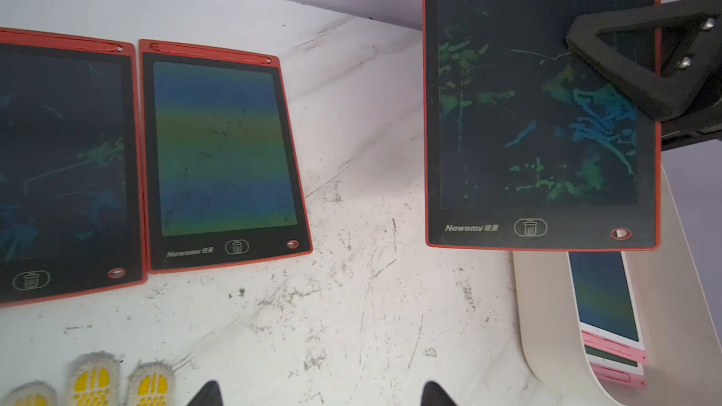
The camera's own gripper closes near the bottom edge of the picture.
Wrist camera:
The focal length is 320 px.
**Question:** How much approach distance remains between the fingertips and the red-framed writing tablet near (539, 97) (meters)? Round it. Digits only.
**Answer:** 0.18

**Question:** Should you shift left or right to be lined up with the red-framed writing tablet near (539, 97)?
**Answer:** right

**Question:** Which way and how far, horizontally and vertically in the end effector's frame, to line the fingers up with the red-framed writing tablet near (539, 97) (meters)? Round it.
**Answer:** right by 0.15 / up by 0.06

